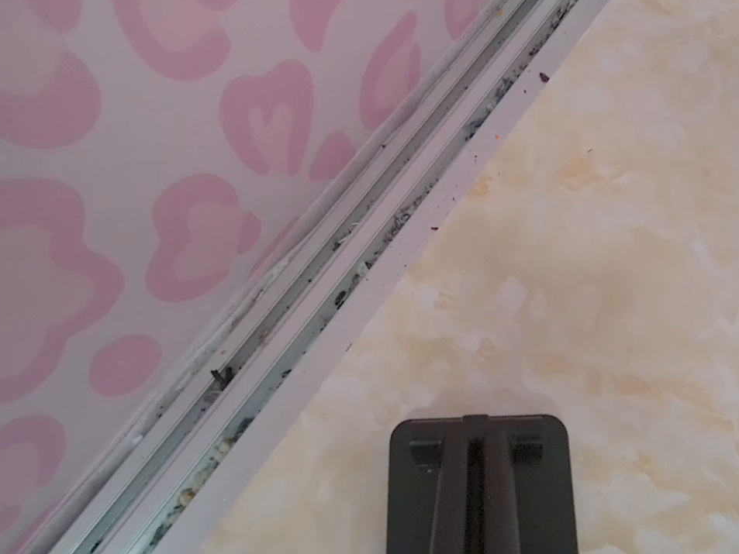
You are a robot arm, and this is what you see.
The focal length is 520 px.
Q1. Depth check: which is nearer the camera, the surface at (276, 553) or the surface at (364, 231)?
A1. surface at (276, 553)

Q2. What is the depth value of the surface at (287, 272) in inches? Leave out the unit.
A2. 12

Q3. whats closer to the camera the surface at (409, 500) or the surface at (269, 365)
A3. surface at (409, 500)

